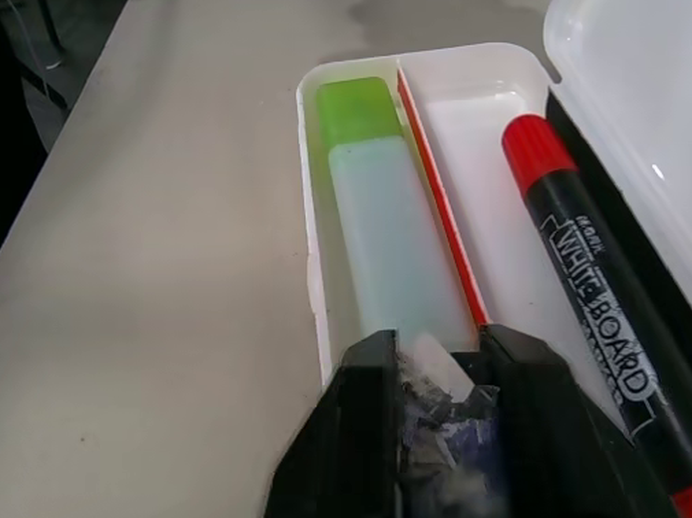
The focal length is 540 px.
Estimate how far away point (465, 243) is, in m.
0.17
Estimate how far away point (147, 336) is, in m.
0.16
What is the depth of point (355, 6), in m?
0.28
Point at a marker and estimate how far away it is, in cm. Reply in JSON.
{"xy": [670, 420], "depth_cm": 10.8}
